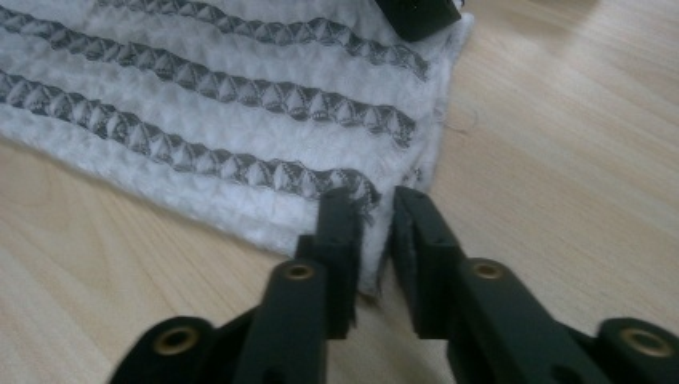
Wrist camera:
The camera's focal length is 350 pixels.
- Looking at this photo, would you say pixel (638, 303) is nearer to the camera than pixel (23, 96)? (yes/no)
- Yes
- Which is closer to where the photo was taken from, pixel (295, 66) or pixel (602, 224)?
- Pixel (602, 224)
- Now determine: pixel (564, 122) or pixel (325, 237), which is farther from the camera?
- Pixel (564, 122)
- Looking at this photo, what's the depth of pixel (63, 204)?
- 13.0 cm
